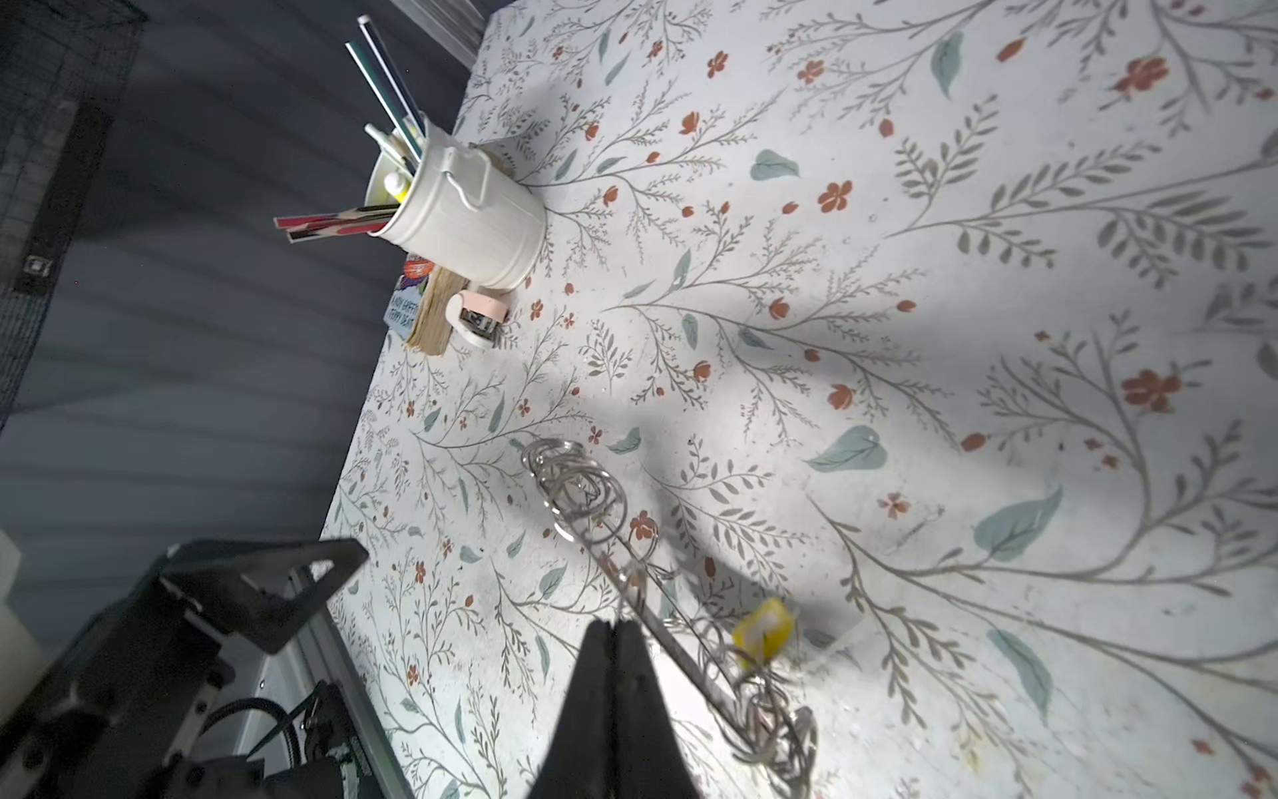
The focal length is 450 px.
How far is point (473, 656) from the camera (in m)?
0.34
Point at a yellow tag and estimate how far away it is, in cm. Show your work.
Pixel: (765, 628)
Opposite edges: (745, 651), (787, 609)
Span in the image = √((787 - 745)² + (651 - 609)²) = 59 px
Physical span ≈ 2.7 cm
Depth = focal length × physical span / span in the image = 450 × 2.7 / 59 = 20.6 cm
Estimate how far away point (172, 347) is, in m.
0.49
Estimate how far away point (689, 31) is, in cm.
33.1
